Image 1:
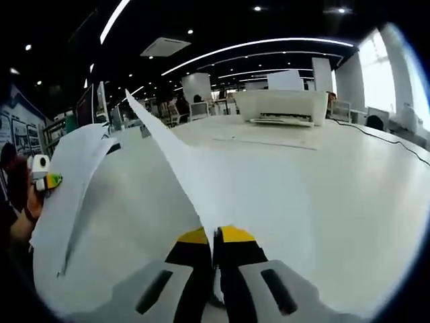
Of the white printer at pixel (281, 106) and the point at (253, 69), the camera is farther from the point at (253, 69).
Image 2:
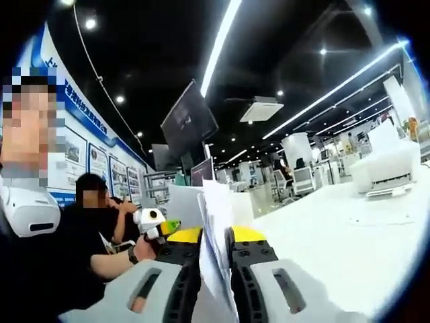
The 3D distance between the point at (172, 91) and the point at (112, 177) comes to 2063 millimetres.
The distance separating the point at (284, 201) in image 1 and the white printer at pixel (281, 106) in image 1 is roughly 532 millimetres.
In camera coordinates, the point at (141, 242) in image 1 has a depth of 117 millimetres.
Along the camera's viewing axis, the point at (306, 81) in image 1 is 4200 millimetres out.
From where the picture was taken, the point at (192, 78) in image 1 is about 4750 millimetres away.
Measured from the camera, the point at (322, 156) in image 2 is 2693 millimetres away.
